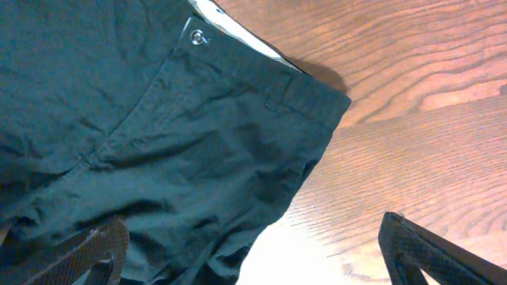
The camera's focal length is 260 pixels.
Input: For alignment with the dark shorts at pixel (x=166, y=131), is a left correction of the hand required? Return JSON.
Output: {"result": true}
Input: tcp to the dark shorts along the approach axis, how far
I need it in cm. Return JSON.
Output: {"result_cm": 21.7}
